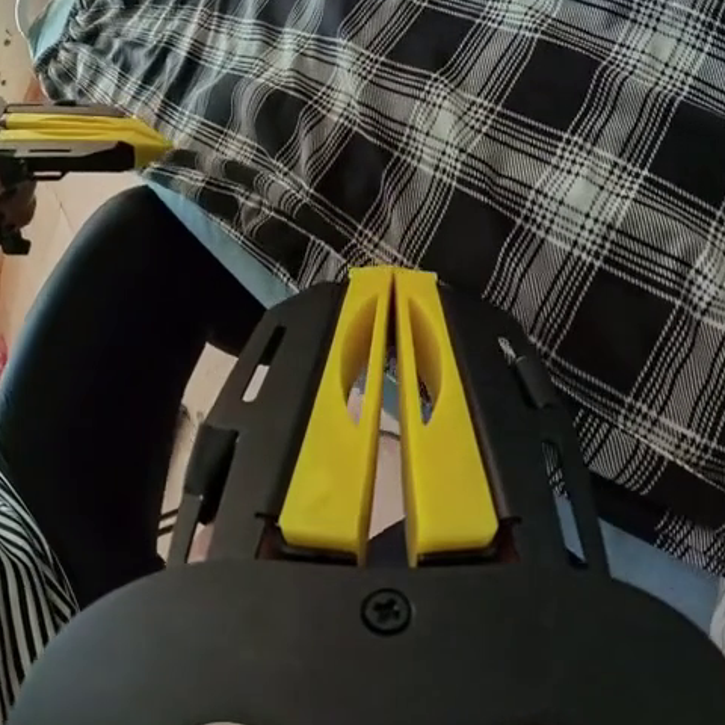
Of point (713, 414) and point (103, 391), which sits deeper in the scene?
point (103, 391)
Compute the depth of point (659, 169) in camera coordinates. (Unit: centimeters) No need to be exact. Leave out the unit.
14
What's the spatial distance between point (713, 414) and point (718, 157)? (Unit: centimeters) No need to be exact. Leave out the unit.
11
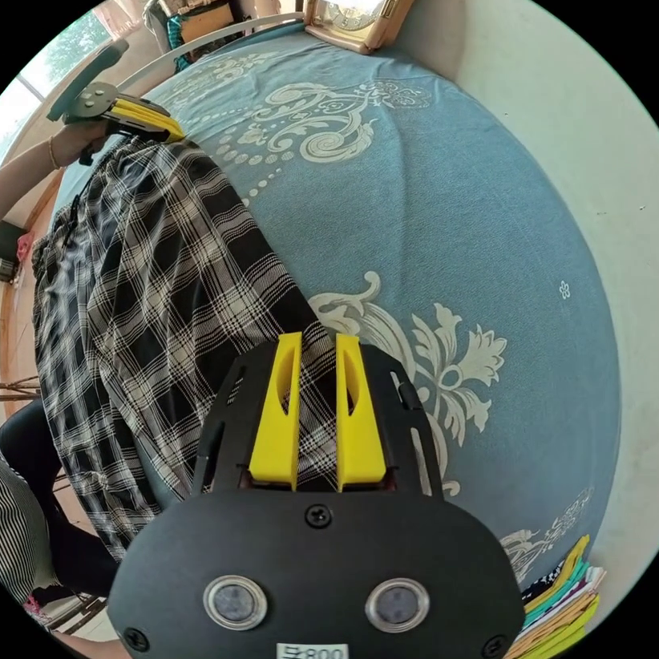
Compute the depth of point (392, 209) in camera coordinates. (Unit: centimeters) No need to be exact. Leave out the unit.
22
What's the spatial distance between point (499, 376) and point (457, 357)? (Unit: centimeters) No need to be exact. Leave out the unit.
6
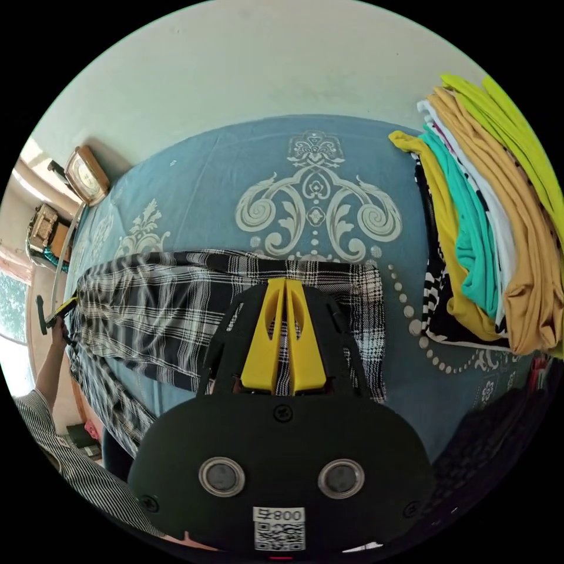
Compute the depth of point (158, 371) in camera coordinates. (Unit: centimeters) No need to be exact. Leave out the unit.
21
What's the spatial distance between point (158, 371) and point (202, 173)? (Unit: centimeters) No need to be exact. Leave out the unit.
41
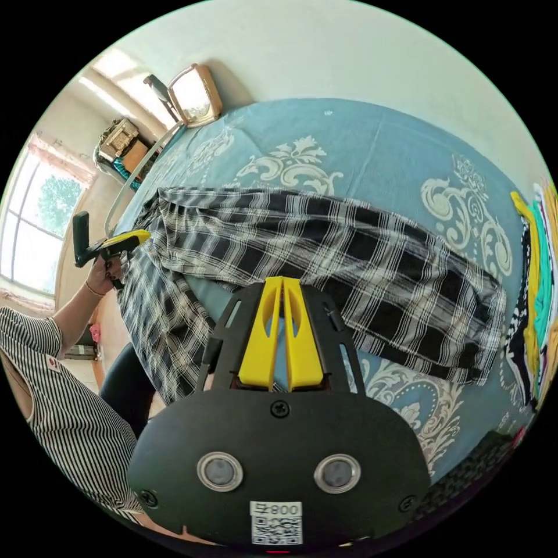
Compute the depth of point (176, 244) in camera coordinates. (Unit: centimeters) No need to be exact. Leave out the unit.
37
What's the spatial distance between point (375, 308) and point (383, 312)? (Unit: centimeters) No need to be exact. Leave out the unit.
1
